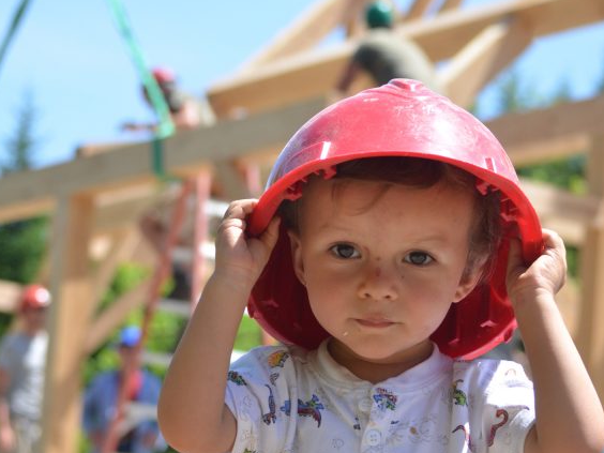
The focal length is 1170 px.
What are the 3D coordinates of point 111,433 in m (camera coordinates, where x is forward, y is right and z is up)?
(6.24, -1.01, -1.10)

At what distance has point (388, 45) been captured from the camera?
575 centimetres

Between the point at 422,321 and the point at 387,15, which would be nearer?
the point at 422,321

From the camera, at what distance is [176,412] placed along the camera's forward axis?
67.1 inches

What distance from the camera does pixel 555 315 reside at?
175 centimetres

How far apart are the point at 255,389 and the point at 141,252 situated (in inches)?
301

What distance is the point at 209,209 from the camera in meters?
6.20

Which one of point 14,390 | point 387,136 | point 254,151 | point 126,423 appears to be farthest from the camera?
point 14,390

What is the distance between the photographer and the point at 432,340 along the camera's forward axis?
6.88ft

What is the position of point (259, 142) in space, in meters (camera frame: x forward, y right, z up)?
(5.42, -0.20, 0.39)

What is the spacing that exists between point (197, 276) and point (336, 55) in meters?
1.62

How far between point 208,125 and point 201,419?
4159 millimetres

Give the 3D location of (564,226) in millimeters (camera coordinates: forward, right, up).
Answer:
(7959, 1801, 0)

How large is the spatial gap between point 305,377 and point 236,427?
18 cm

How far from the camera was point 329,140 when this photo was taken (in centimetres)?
174

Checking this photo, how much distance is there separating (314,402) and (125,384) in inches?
183

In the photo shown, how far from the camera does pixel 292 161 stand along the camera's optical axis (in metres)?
1.78

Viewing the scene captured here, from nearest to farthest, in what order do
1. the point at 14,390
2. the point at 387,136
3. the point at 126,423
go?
the point at 387,136, the point at 126,423, the point at 14,390

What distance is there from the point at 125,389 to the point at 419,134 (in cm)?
485

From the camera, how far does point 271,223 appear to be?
74.8 inches

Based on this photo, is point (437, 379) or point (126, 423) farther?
point (126, 423)

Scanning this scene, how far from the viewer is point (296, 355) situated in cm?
196

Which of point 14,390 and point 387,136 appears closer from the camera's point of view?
point 387,136
